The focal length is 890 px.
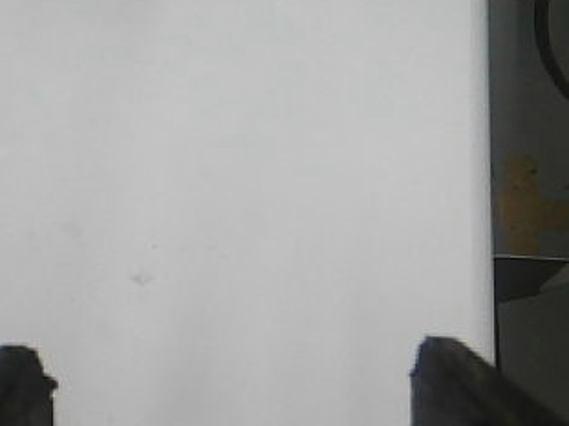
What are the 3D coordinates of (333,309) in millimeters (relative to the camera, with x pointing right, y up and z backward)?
(15, -30, -284)

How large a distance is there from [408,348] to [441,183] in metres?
0.057

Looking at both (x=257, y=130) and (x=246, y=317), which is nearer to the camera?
(x=246, y=317)

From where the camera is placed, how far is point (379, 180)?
30.0 cm

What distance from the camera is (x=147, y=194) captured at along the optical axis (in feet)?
0.959

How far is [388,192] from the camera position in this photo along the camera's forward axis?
0.981ft

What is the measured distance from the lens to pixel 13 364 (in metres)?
0.109

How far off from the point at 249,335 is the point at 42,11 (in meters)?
0.137

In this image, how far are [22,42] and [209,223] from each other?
94mm

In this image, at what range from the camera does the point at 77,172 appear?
29.3 centimetres

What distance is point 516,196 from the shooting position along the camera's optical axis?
1163 mm

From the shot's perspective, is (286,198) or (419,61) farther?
(419,61)

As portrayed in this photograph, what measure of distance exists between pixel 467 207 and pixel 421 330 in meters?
0.045

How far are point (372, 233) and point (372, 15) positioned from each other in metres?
0.082

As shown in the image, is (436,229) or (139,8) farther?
(139,8)

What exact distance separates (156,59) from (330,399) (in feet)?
0.425

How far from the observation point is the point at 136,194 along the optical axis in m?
0.292

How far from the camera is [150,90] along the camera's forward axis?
30.6 centimetres

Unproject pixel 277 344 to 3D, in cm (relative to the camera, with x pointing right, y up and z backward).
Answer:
(-0.2, -4.1, -27.8)

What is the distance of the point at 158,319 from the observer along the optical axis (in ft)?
0.913

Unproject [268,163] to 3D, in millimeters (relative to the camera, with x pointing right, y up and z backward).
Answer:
(-6, 17, -299)
